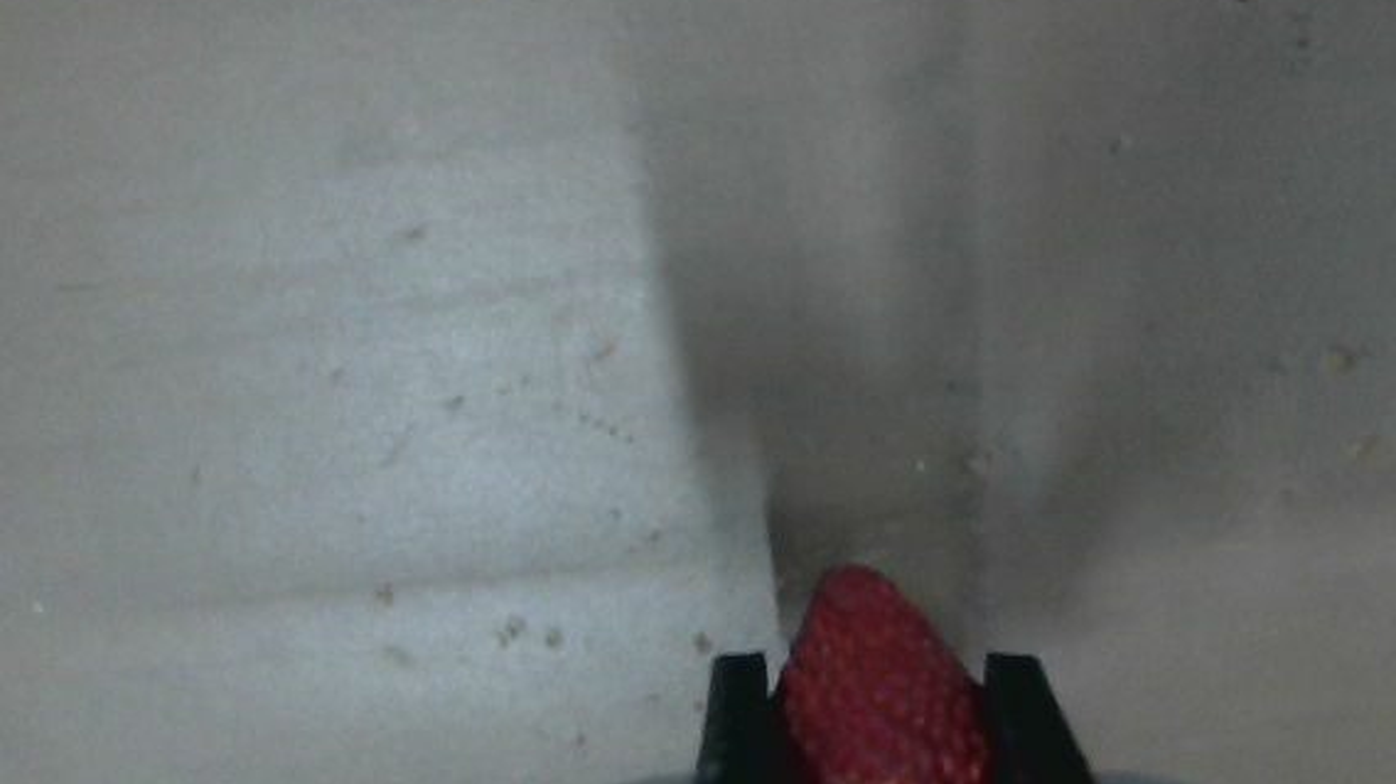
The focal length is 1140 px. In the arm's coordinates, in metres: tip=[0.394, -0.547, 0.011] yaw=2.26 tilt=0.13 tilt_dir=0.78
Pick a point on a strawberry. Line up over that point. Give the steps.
Strawberry: pixel (876, 704)
Spot straight below the gripper: (876, 731)
Error right in the picture ≈ -0.001 m
Error up in the picture ≈ 0.015 m
Picture right, in the arm's axes = (cos(yaw), sin(yaw)) = (cos(2.26), sin(2.26)) = (-0.636, 0.772)
Picture up, in the arm's axes = (-sin(yaw), cos(yaw)) = (-0.772, -0.636)
Move = error right × picture right + error up × picture up = -0.001 × (-0.636, 0.772) + 0.015 × (-0.772, -0.636) = (-0.011, -0.010) m
Goal = tip + move = (0.394, -0.547) + (-0.011, -0.010) = (0.383, -0.557) m
Distance to move = √((-0.011)² + (-0.010)²) = 0.015 m
Lined up before moving (within 0.02 m)? 0.015 < 0.02, so yes
